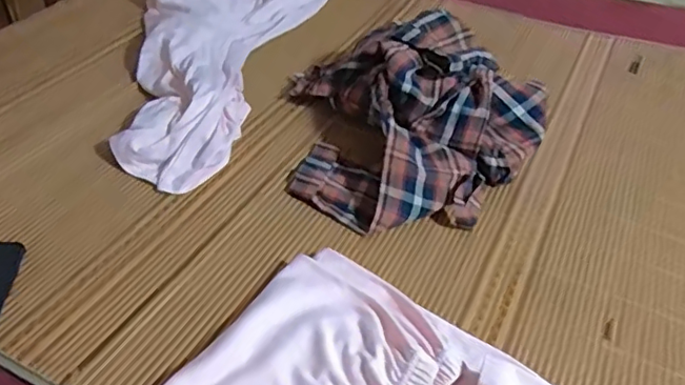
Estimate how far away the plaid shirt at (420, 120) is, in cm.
76.0
